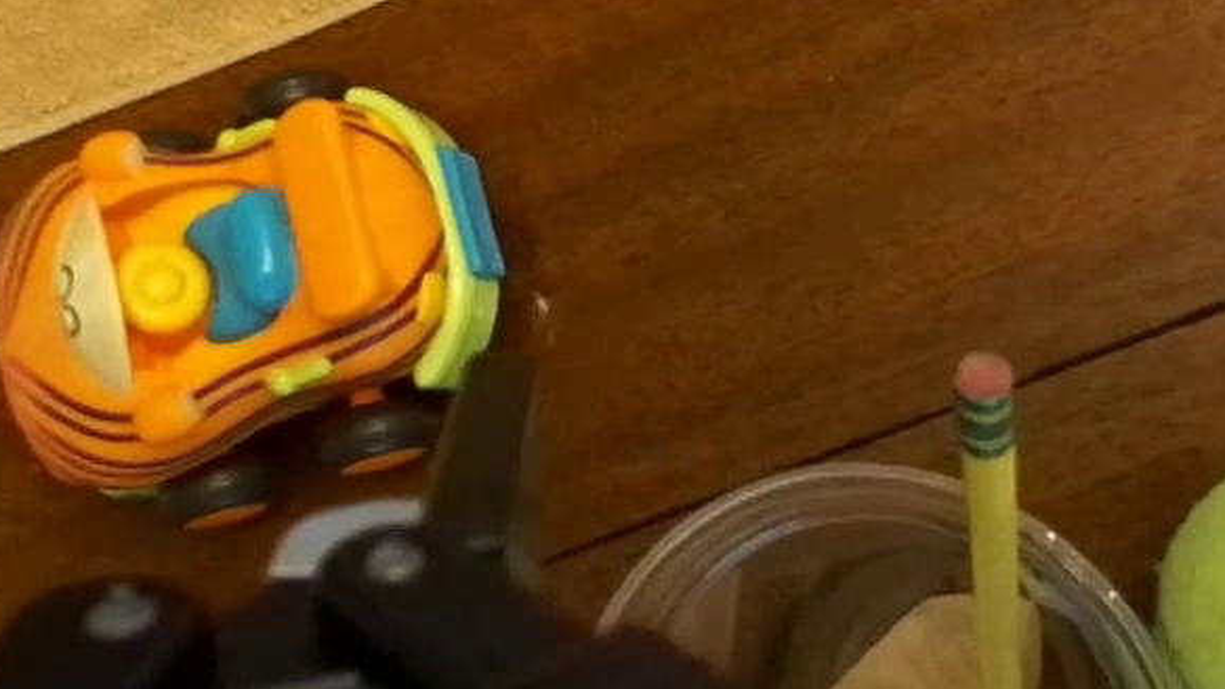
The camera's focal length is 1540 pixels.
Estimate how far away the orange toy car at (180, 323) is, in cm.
34.2
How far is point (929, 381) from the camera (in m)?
0.346
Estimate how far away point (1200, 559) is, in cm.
27.3
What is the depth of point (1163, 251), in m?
0.336
